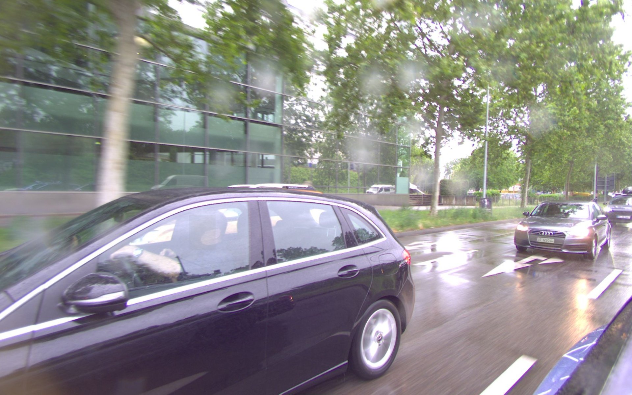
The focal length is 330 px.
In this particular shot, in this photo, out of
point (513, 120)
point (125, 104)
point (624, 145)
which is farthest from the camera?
point (624, 145)

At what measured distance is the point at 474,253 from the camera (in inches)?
327

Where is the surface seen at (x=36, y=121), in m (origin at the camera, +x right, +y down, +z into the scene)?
(-11.60, -2.93, 13.74)

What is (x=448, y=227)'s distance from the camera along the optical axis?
14213mm

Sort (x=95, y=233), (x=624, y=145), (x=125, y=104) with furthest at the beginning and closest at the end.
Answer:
1. (x=624, y=145)
2. (x=125, y=104)
3. (x=95, y=233)

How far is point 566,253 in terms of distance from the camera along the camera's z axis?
792 centimetres

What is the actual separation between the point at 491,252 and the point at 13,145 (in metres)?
17.9

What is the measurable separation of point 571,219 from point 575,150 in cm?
3517

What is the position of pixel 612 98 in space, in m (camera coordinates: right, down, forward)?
(19.93, -6.09, 21.65)

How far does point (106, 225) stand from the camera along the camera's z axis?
2679 mm

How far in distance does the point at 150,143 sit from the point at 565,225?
1705 centimetres

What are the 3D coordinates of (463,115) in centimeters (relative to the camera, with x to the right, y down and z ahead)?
(762, -379, 1644)

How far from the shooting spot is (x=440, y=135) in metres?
17.1

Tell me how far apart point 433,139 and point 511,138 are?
12634 mm

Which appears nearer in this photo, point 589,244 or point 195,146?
point 589,244

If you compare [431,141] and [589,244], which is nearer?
[589,244]

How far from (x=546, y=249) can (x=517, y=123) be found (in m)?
19.0

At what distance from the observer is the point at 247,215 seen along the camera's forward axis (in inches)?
91.5

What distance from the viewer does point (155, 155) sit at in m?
16.7

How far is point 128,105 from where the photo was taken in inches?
304

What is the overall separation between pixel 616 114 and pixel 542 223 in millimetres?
20121

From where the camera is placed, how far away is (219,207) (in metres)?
1.97

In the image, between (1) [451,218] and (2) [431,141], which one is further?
(2) [431,141]
